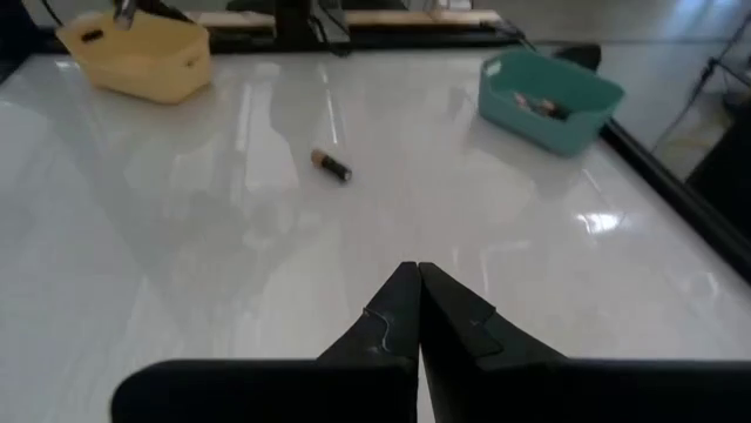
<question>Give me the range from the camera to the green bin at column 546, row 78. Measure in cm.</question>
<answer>49.0 centimeters</answer>
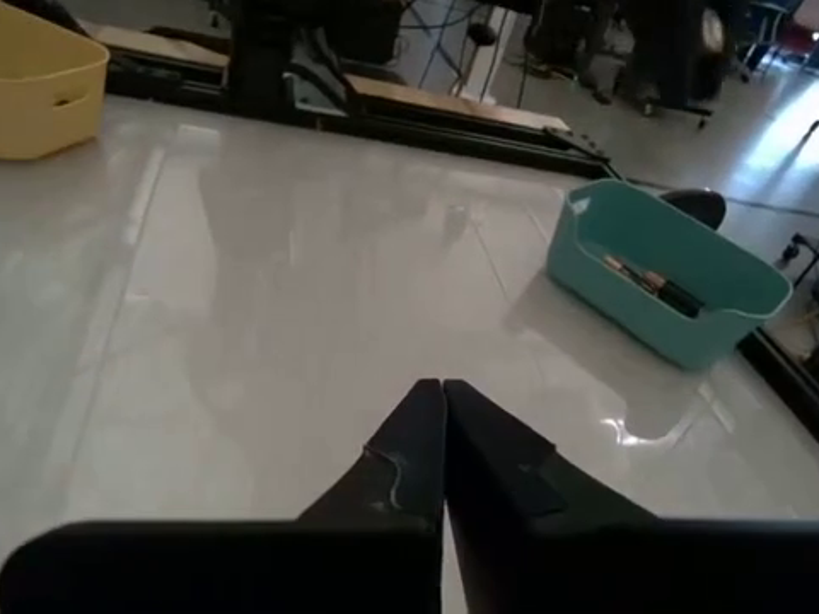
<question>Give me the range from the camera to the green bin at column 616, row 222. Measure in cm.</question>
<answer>45.9 centimeters</answer>
